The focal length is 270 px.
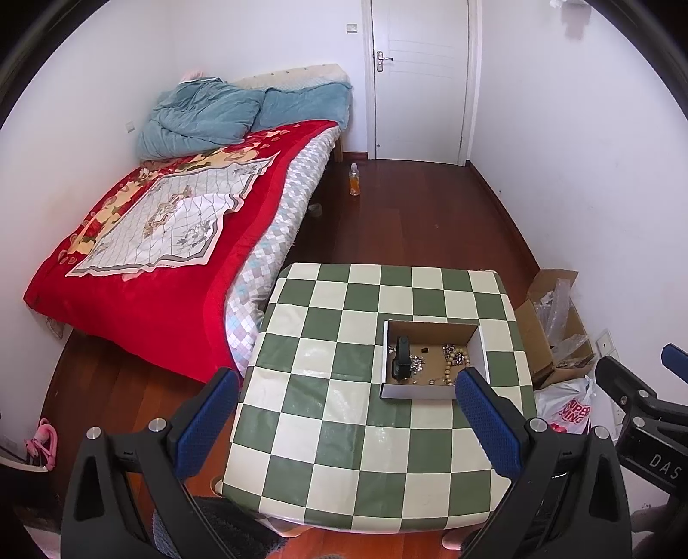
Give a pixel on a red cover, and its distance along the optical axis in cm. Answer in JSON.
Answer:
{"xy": [141, 258], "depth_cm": 66.8}

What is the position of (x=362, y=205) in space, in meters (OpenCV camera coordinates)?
(0.108, -0.568, 1.669)

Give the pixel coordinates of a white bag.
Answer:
(567, 409)

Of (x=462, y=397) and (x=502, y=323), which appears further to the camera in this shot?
(x=502, y=323)

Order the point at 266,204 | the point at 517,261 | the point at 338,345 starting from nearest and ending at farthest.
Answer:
the point at 338,345 → the point at 266,204 → the point at 517,261

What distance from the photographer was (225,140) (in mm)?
1449

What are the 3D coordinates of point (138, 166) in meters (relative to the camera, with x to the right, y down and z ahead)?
(-1.667, -1.009, 1.443)

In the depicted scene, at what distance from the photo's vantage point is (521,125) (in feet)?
3.548

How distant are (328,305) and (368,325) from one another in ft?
0.331

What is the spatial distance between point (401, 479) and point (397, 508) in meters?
0.051

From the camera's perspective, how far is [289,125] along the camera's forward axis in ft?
5.187

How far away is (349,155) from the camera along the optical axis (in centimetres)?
221.4

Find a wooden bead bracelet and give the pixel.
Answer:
(454, 361)

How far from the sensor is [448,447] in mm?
362

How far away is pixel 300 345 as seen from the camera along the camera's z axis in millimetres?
512

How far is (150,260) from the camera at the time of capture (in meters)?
0.650

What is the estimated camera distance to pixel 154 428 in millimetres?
60

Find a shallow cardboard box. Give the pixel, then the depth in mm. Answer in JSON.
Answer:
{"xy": [432, 392], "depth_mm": 395}

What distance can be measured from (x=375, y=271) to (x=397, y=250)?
765 millimetres

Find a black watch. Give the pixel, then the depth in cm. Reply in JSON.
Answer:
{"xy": [403, 364], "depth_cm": 42.7}

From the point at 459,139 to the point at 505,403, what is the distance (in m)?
2.528

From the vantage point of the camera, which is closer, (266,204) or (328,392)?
(328,392)

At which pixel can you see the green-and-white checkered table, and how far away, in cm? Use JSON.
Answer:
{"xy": [344, 413], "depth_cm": 41.8}
